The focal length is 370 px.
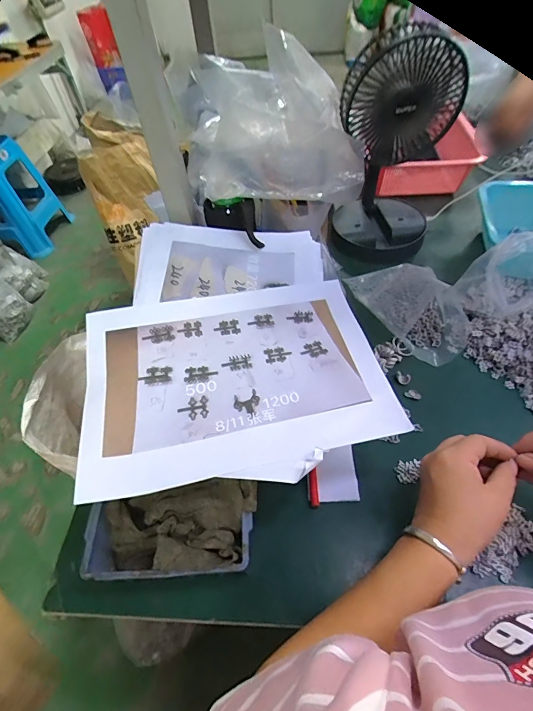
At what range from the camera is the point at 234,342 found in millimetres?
409

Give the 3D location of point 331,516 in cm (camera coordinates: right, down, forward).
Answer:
(6.7, 16.7, 38.7)

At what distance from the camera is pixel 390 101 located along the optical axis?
495 millimetres

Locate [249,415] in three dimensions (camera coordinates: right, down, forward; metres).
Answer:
(-0.016, 0.057, 0.355)

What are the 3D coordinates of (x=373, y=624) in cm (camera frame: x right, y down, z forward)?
(7.3, 18.4, 25.4)

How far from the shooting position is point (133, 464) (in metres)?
0.327

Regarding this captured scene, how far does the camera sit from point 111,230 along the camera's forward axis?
126.8cm

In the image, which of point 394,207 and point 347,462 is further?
point 394,207

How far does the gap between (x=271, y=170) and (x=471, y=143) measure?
18.18 inches

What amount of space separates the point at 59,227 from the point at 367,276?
2170 millimetres

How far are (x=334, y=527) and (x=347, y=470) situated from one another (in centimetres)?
5.9

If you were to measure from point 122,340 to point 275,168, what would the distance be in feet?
0.939

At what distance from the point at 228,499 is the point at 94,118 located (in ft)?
5.592

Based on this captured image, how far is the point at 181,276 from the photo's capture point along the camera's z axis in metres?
0.453

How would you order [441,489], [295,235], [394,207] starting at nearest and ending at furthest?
[441,489]
[295,235]
[394,207]

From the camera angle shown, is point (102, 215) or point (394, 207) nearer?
point (394, 207)

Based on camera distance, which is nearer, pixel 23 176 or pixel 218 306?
pixel 218 306

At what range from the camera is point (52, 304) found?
175.1cm

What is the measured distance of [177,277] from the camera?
1.485 ft

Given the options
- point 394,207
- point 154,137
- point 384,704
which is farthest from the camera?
point 394,207

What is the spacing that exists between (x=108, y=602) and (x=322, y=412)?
0.909 ft

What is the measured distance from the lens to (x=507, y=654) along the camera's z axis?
6.51 inches

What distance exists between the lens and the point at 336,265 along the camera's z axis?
0.603 m
